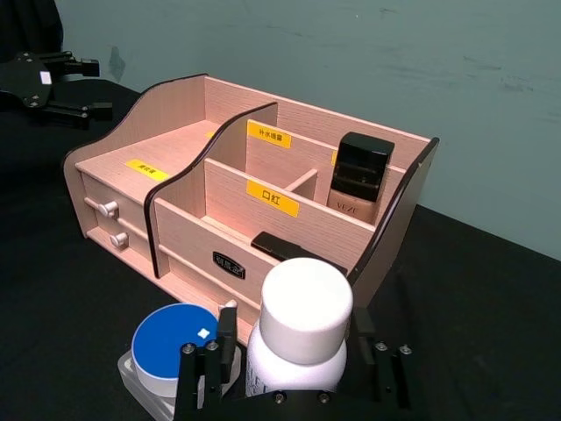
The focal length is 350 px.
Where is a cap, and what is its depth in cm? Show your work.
Position in the image: (363, 153)
Endpoints: (350, 195), (369, 136)
Apparent span = sqrt((369 - 350)^2 + (195 - 136)^2) = 62 px
Actual span: about 4.5 cm
Depth = focal length * actual span / apparent span = 350 * 4.5 / 62 = 25.4 cm
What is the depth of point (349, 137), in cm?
25.6
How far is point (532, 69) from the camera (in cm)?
35.1
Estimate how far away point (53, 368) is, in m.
0.245
